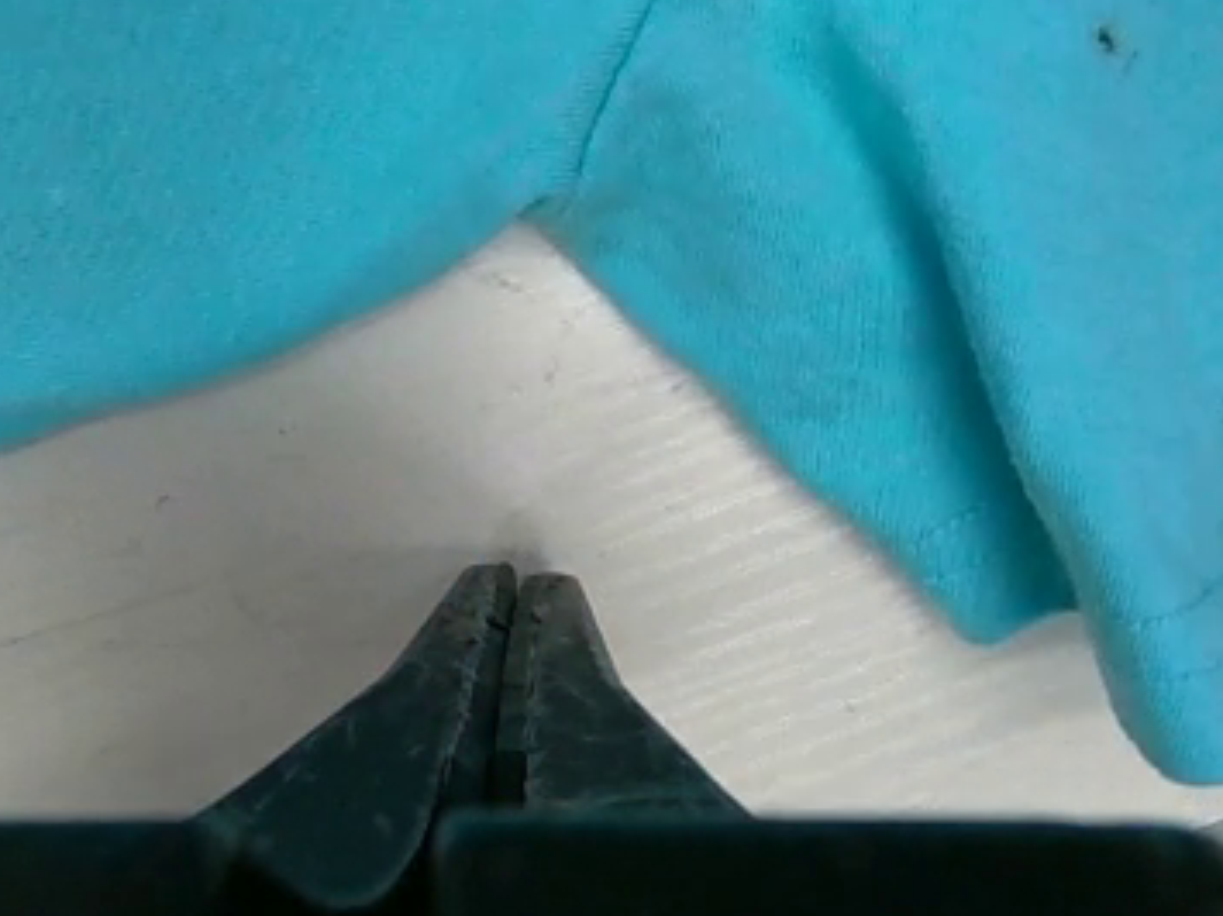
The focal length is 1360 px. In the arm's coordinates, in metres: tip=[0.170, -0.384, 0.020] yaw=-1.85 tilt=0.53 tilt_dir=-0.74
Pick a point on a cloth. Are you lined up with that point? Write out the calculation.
Cloth: at (1104, 56)
Where the gripper would land: (513, 584)
Offset right in the image ~ 0.061 m
Offset up in the image ~ 0.057 m
Image right, in the arm's axes = (cos(yaw), sin(yaw)) = (cos(-1.85), sin(-1.85)) = (-0.276, -0.961)
Image up, in the arm's axes = (-sin(yaw), cos(yaw)) = (0.961, -0.276)
Move = offset right * image right + offset up * image up = 0.061 * (-0.276, -0.961) + 0.057 * (0.961, -0.276) = (0.038, -0.074) m
Goal = tip + move = (0.170, -0.384) + (0.038, -0.074) = (0.208, -0.458) m
Distance to move = sqrt(0.038**2 + (-0.074)**2) = 0.083 m
Lined up (within 0.02 m)? 0.083 >= 0.02, so no
